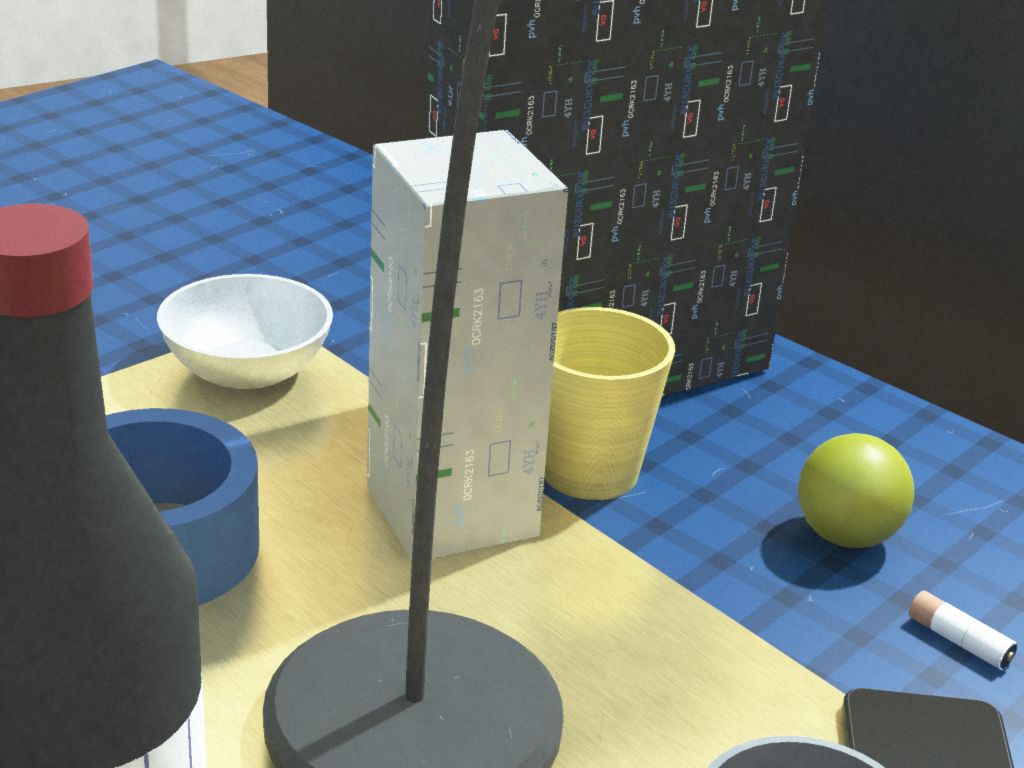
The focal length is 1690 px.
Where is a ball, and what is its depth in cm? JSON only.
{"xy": [856, 490], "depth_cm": 81.2}
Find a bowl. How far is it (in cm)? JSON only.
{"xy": [245, 328], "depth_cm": 97.8}
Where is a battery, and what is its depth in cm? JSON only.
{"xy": [963, 630], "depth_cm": 77.7}
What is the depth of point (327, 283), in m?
1.05
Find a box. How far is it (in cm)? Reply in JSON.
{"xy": [482, 343], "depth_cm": 76.2}
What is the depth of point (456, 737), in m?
0.68
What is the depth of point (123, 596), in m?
0.46
